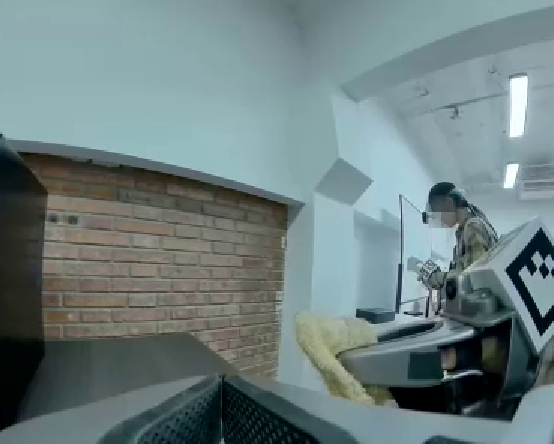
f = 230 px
Find the depth of the spot at pixel [391, 236]. Roughly 212 cm from the viewpoint.
is the spot at pixel [266, 308] more distant from the lens than the spot at pixel [51, 288]
(yes/no) yes
What depth does the camera see the spot at pixel [410, 173] at? Approximately 286 cm.
What's the depth to the spot at pixel [66, 93]? The spot at pixel [66, 93] sits about 53 cm away.
How much distance separates the camera from the spot at pixel [344, 111]? I'd say 133 cm.
So how far away from us is the spot at pixel [308, 63] in this picture? The spot at pixel [308, 63] sits about 144 cm away.
